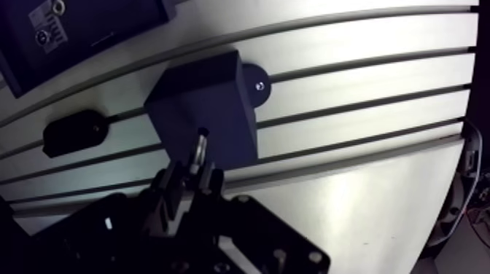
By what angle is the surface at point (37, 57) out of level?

Around 3°

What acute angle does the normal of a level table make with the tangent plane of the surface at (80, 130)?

Around 68°

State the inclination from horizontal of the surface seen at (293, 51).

Around 0°

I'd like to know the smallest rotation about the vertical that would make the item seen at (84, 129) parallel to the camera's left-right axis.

Around 12°

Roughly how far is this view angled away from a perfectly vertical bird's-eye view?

Around 33°

